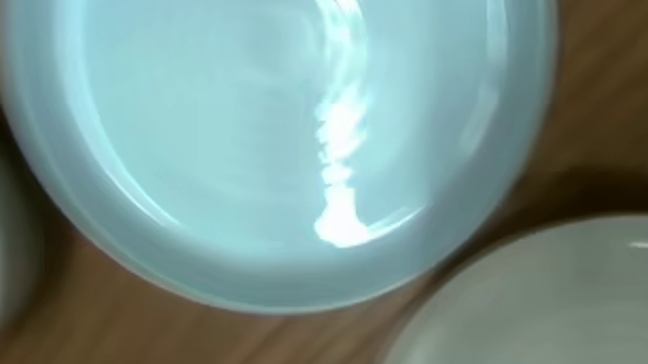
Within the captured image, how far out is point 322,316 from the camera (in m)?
0.271

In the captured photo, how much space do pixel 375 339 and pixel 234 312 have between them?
2.30 inches

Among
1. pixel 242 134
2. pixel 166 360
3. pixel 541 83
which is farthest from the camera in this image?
pixel 166 360

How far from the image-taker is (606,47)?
23.4cm

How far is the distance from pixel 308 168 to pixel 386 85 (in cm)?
4.3

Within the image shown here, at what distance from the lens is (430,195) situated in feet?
0.835

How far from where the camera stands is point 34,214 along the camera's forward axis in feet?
0.941

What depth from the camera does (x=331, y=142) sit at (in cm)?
26.0

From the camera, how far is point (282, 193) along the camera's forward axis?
0.267m

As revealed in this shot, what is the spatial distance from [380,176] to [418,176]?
1.4 centimetres

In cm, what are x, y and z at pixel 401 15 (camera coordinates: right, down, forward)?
(2.8, -5.9, 24.7)

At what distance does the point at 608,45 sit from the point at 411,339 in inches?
5.08

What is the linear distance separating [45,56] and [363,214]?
0.140 m

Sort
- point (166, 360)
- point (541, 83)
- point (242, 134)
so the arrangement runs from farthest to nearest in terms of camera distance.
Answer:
1. point (166, 360)
2. point (242, 134)
3. point (541, 83)

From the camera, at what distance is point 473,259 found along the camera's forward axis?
0.831 ft

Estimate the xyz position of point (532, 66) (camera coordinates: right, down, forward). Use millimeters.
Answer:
(74, -41, 240)

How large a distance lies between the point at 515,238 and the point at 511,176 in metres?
0.022

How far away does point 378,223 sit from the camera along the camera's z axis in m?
0.260

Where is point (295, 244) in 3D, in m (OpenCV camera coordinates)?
(-0.011, 0.024, 0.269)

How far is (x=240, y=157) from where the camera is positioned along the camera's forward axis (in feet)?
0.879

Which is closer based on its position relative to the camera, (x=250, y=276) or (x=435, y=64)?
(x=435, y=64)

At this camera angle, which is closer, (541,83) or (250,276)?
(541,83)

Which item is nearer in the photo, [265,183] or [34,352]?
[265,183]
